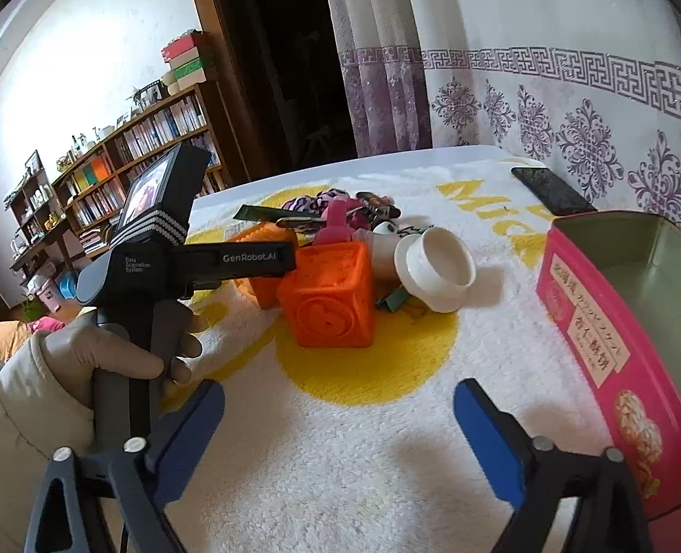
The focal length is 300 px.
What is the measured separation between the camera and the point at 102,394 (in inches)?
4.50

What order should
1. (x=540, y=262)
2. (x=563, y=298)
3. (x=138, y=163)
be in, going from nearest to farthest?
1. (x=563, y=298)
2. (x=540, y=262)
3. (x=138, y=163)

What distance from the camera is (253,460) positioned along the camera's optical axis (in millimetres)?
137

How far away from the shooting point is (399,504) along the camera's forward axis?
0.344ft

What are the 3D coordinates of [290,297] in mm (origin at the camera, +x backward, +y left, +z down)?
(-179, 31, 13)

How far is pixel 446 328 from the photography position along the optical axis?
0.190 meters

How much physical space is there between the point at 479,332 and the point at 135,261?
8.28 inches

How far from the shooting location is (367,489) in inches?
4.52

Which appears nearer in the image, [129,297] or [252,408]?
[129,297]

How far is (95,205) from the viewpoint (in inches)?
65.20

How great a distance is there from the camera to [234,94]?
1.420 m

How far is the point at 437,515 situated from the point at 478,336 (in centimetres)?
11.7

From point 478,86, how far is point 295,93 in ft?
9.836

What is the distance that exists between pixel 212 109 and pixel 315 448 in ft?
5.675

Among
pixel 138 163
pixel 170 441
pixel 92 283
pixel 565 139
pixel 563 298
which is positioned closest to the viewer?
pixel 170 441

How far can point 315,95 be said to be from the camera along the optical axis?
3037 millimetres

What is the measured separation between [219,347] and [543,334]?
0.242 m

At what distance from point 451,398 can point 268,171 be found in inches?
72.85

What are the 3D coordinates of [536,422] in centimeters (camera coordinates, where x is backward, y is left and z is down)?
(-11.8, -10.6, 7.5)

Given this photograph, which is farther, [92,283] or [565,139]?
[565,139]

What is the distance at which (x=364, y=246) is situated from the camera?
19.7cm

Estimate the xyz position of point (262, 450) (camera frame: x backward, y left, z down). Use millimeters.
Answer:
(-142, 44, 97)

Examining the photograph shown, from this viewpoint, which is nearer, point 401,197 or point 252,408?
point 252,408
